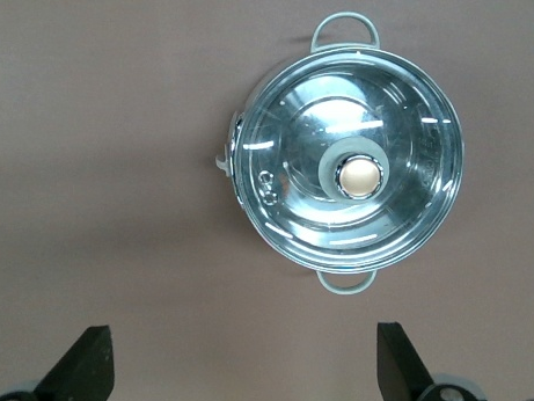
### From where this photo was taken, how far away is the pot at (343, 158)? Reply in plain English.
The distance between the lens and the pot at (343, 158) is 42.5 cm.

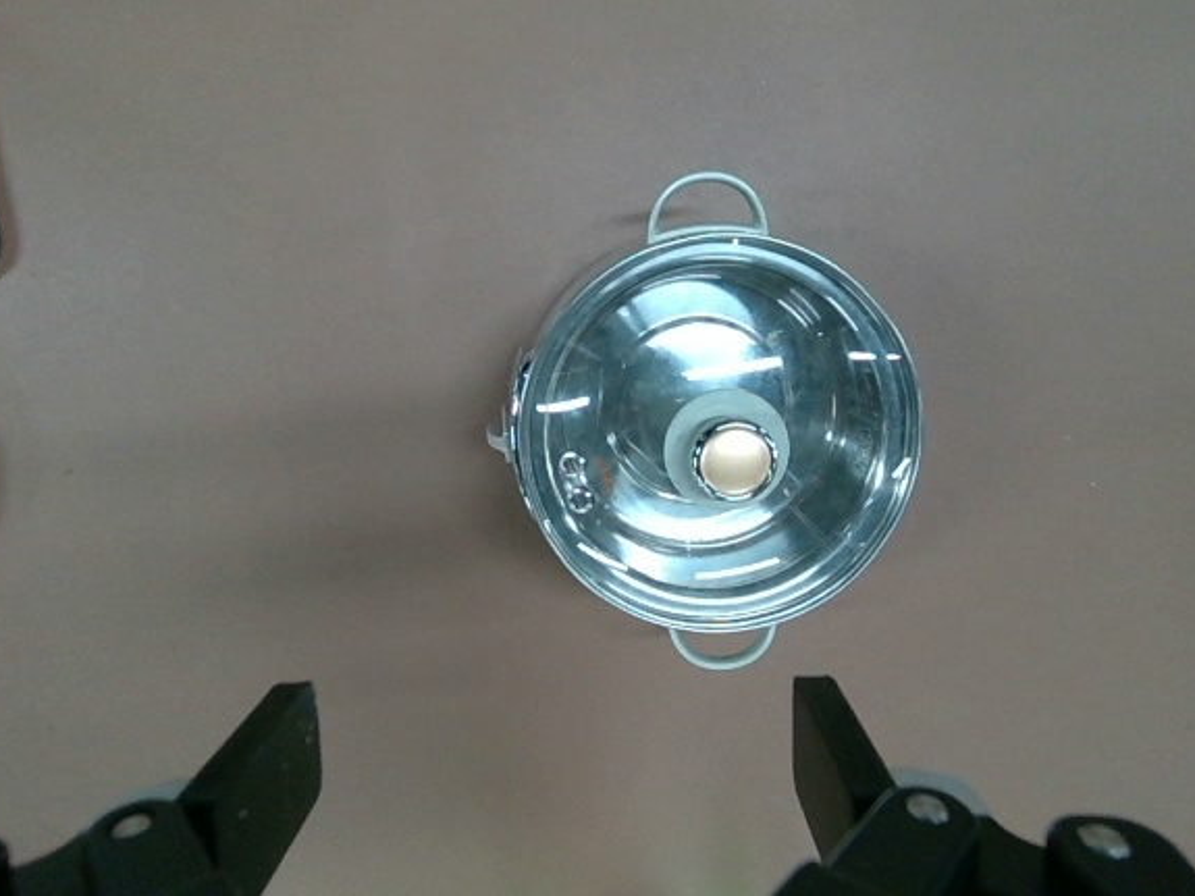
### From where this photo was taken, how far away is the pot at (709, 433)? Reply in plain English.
The distance between the lens and the pot at (709, 433) is 43.1 cm.

